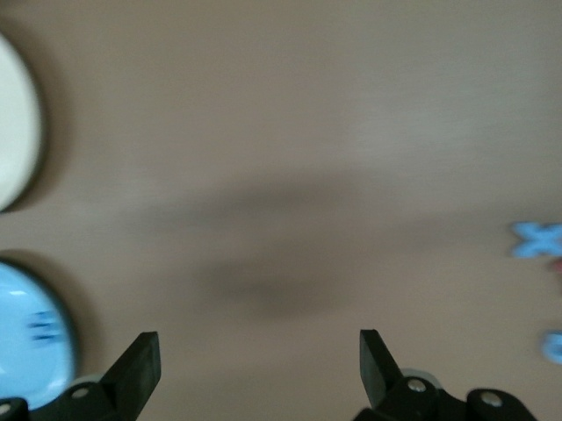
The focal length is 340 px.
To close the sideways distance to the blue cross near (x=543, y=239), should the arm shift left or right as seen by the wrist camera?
Right
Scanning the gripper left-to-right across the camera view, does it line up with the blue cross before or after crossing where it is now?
After
